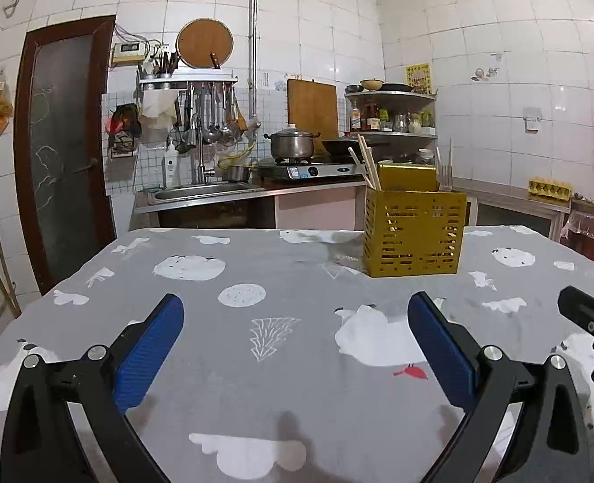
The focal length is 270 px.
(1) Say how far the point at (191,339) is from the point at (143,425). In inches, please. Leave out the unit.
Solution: 4.6
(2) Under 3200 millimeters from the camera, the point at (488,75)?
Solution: yes
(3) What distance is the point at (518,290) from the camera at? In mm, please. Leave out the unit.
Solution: 309
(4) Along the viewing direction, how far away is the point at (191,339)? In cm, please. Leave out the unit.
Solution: 25.9
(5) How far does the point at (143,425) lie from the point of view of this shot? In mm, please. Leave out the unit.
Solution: 148
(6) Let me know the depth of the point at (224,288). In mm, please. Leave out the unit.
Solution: 365
